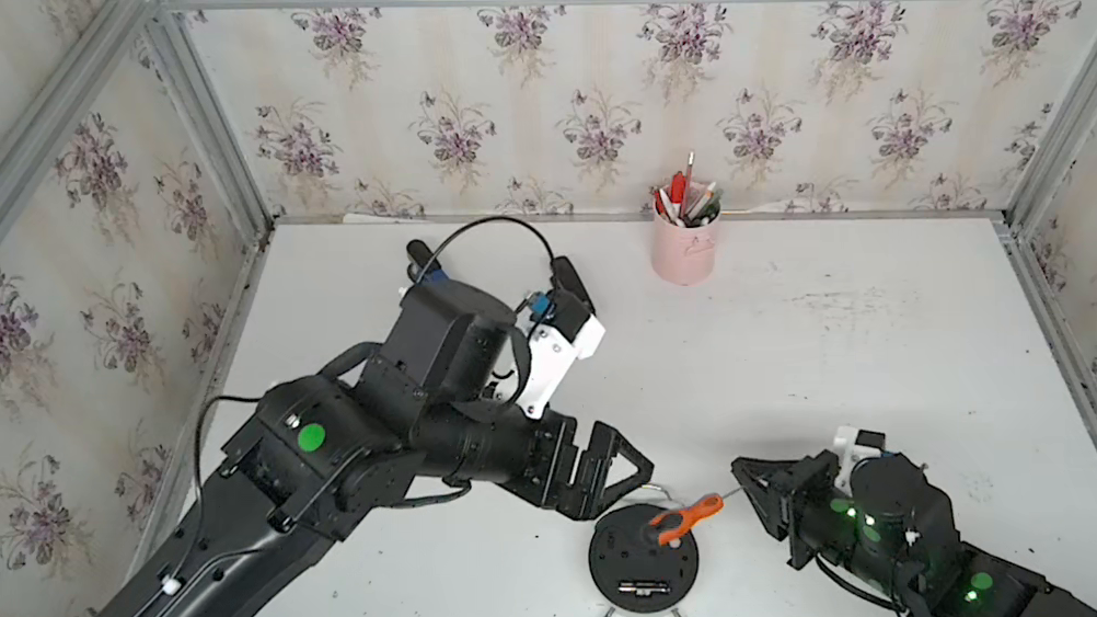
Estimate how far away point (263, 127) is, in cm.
113.9
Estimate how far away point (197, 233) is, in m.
1.113
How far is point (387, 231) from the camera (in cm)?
124.8
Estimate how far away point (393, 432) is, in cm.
44.3
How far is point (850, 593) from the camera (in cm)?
65.8
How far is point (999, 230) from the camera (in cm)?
124.8
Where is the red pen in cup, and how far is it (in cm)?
(679, 181), 109.6 cm
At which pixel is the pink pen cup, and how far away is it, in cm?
(684, 239), 108.5 cm
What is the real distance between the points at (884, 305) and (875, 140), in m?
0.249
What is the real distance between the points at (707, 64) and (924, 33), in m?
0.287
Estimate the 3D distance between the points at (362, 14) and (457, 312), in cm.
69.8
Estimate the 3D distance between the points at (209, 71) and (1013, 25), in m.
1.059
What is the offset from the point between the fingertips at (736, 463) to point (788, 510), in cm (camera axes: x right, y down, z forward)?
3.1, 2.1, -9.5
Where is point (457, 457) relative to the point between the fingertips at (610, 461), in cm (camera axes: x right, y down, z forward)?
-9.8, -2.9, -12.4
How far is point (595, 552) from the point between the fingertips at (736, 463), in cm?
18.5
